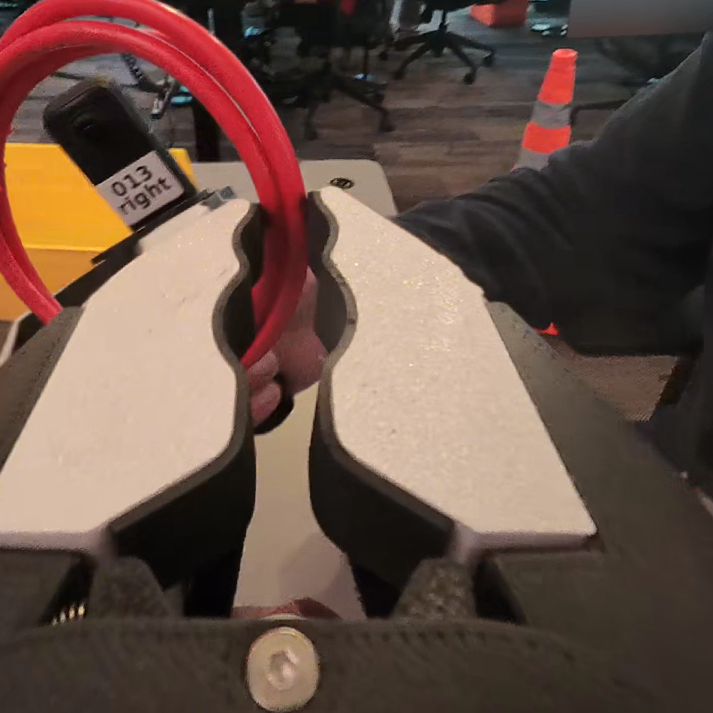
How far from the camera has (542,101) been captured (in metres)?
1.392

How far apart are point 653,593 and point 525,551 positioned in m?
0.012

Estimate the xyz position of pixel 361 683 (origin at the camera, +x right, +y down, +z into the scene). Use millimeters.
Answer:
(0, 25, 54)

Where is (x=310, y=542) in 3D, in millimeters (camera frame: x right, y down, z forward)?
(-36, 119, 437)

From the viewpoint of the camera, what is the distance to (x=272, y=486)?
46.6 cm

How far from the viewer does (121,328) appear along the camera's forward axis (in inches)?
3.42

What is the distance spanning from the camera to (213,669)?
5.3cm

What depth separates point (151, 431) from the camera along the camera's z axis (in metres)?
0.074

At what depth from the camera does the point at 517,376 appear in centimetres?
8.6

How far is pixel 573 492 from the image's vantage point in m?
0.074

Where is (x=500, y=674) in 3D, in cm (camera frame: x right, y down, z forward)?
(1.1, 2.4, 5.6)

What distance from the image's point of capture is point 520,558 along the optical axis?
0.223ft

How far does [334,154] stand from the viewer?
8.221ft
